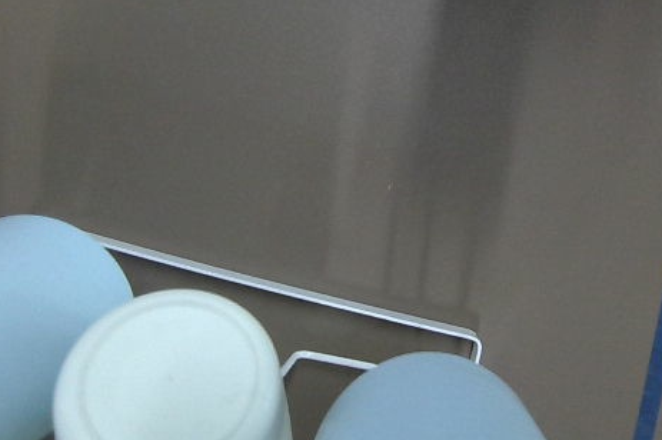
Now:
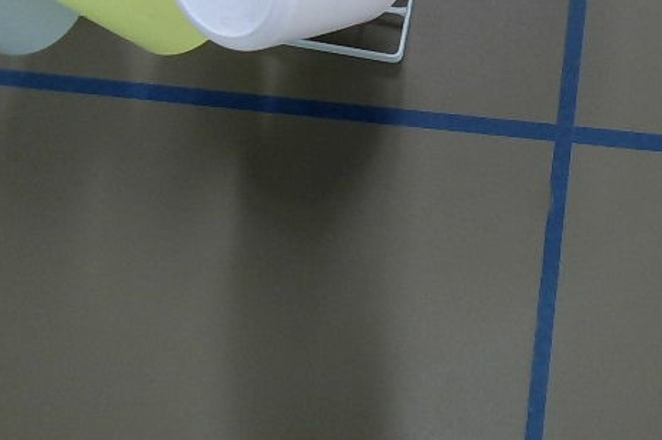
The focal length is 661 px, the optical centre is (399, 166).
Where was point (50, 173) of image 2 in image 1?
out of view
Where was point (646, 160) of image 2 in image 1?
out of view
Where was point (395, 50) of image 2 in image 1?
out of view
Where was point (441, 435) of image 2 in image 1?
out of view
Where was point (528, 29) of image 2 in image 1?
out of view
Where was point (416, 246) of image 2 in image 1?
out of view
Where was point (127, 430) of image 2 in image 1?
out of view
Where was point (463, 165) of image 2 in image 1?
out of view
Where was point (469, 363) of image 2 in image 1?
out of view
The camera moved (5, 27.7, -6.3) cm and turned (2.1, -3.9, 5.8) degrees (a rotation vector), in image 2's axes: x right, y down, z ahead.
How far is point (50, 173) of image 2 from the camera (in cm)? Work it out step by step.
Match in image 1: out of view, so can't triangulate
Depth ≈ 39.0 cm
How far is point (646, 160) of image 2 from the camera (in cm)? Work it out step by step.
Match in image 1: out of view, so can't triangulate
Depth ≈ 37.3 cm
